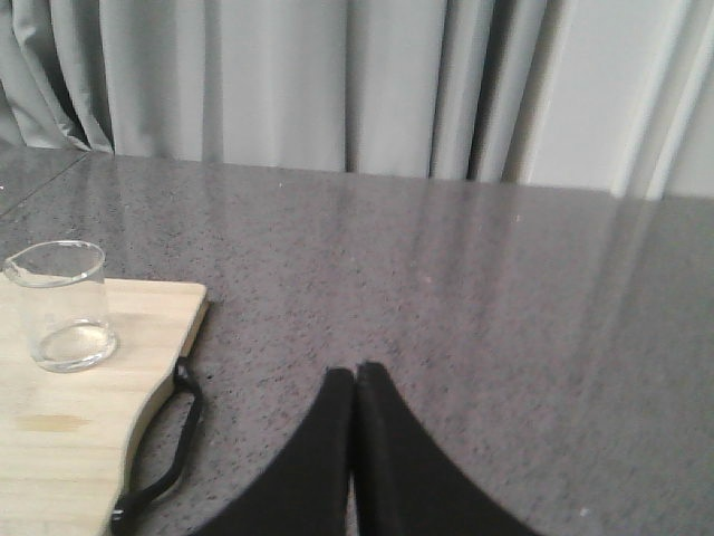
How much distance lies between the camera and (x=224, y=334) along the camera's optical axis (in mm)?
376

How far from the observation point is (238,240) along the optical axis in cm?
50.5

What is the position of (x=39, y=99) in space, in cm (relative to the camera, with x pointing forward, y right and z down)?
(65.2, -38.1, -18.5)

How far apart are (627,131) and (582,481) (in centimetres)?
52.4

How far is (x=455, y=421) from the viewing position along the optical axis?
321mm

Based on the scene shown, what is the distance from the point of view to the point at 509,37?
0.648 meters

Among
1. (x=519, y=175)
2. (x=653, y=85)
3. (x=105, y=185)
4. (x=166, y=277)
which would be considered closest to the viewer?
(x=166, y=277)

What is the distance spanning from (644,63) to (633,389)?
452mm

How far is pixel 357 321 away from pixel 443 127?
0.366 metres

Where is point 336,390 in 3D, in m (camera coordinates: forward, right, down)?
(0.100, -0.005, 0.024)

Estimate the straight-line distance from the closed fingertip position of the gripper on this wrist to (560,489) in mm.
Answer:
214

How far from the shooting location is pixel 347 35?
65.1 cm

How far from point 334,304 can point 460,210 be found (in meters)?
0.248

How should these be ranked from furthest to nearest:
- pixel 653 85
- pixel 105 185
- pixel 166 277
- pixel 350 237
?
pixel 653 85 → pixel 105 185 → pixel 350 237 → pixel 166 277

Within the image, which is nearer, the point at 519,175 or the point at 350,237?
the point at 350,237

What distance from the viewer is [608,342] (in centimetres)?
40.5

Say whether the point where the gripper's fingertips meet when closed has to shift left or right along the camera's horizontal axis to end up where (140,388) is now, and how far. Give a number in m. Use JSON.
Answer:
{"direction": "left", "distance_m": 0.121}

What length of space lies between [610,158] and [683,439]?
0.460 metres

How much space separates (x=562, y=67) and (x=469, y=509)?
26.45 inches

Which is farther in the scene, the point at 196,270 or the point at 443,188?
the point at 443,188

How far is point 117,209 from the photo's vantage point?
0.544m

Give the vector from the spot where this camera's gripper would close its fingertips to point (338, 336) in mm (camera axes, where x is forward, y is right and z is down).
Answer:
(268, -17, 25)

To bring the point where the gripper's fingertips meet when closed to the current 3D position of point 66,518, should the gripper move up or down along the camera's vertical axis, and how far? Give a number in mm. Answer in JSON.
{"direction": "down", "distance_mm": 77}

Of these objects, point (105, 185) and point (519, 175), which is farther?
point (519, 175)

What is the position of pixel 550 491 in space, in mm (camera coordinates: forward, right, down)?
(282, 97, 120)

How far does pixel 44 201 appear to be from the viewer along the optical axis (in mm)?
546

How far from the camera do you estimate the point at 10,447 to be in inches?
10.16
